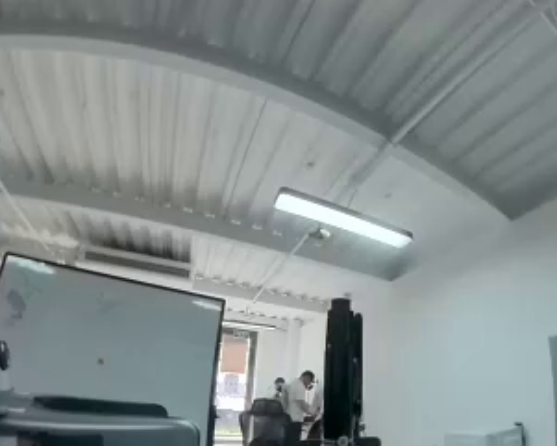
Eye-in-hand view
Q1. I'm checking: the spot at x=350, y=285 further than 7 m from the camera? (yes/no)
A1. no

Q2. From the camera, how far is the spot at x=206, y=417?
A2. about 1.13 m

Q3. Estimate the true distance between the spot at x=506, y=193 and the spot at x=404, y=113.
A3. about 1.15 m

